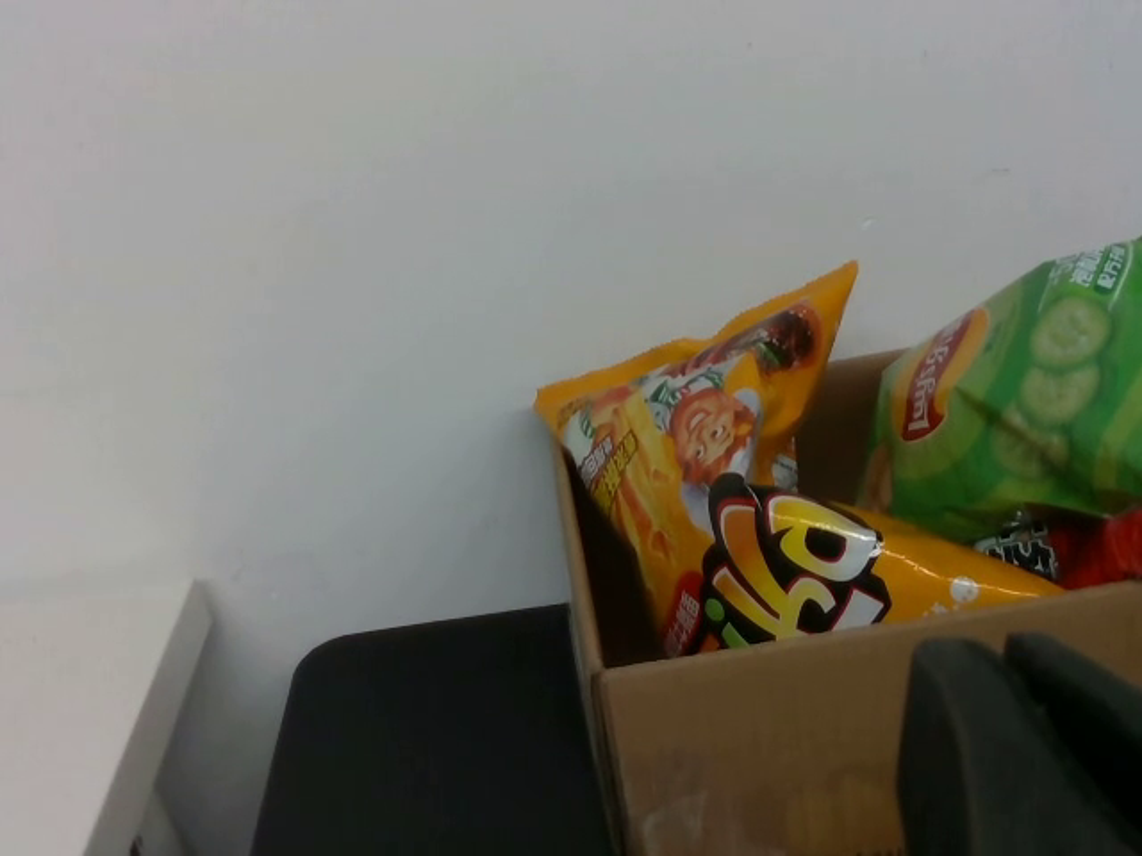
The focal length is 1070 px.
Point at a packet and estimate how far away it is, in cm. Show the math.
Pixel: (1009, 414)
Edges: (1000, 291), (1000, 530)
Apparent size = 530 - 291 = 239 px
Real size ≈ 10.0 cm
Distance = focal length * real size / apparent size = 1070 * 10.0 / 239 = 44.8 cm
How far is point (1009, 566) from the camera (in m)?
0.45
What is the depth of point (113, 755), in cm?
52.5
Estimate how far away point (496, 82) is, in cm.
52.1
